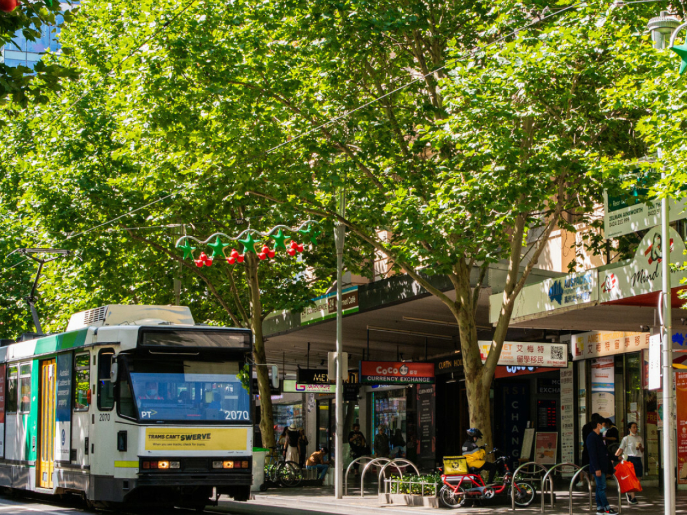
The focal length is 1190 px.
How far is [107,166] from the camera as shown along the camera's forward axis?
103 ft

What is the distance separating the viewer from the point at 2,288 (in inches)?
1757

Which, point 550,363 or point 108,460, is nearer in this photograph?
point 108,460

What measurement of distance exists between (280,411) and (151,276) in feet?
57.1

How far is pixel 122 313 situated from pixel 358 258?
11055 mm

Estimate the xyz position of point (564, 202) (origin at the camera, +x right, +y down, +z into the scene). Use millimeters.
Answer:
(4526, -1120, 24278)

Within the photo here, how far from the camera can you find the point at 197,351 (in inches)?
843

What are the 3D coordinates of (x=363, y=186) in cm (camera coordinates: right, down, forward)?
(43, -154, 2605)

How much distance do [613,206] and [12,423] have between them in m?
13.7

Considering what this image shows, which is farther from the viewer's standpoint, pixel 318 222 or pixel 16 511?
pixel 318 222

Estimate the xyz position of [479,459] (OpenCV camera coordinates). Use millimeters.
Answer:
(2682, 3995, 23362)

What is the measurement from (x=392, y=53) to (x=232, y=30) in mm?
5230

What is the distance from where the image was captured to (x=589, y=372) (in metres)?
31.6

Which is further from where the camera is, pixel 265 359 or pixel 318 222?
pixel 265 359

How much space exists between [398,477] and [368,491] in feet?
18.6

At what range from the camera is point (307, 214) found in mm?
29226

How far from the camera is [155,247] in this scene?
33.3 metres

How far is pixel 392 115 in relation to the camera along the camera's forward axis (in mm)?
24305

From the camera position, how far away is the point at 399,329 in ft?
127

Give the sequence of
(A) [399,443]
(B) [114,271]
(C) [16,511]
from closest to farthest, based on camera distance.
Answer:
(C) [16,511], (B) [114,271], (A) [399,443]

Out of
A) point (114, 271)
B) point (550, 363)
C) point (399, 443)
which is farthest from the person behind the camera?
point (399, 443)

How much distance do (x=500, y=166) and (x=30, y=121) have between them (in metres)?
20.8

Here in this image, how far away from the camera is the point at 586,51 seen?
1879 cm
